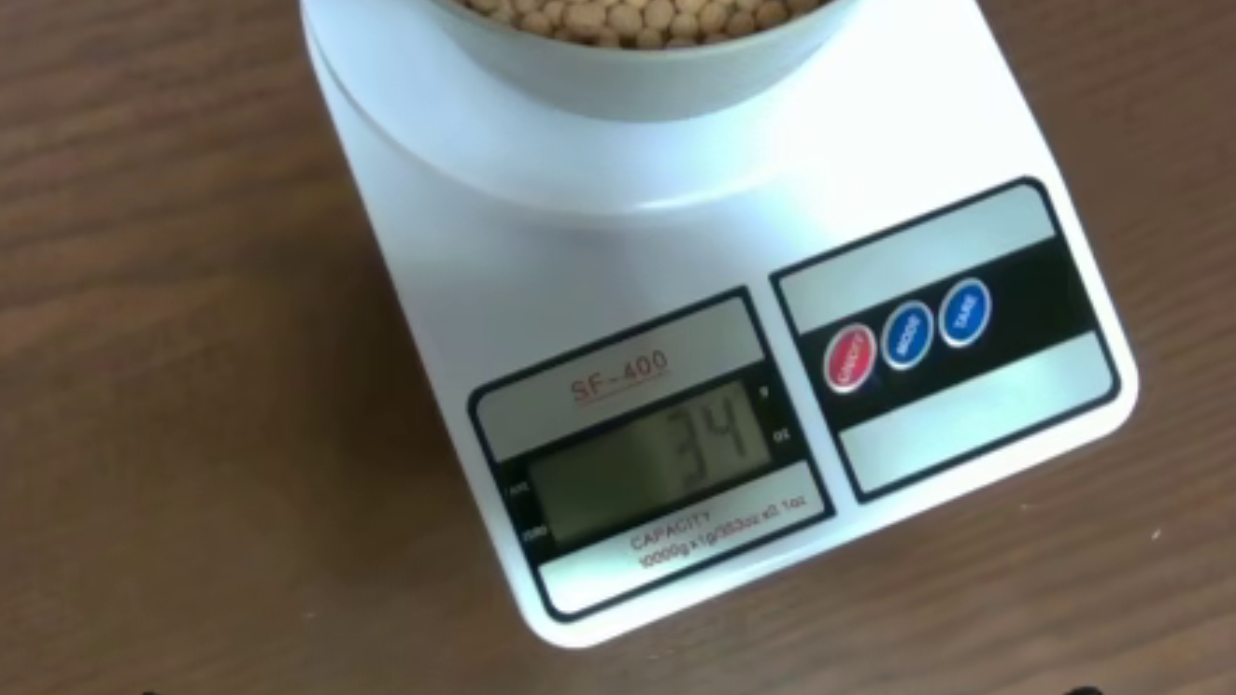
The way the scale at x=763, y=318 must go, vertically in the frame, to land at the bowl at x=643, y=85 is up.
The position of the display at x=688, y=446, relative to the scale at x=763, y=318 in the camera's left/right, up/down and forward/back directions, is 1.7 centimetres left, 2.9 centimetres down and 0.2 centimetres back.
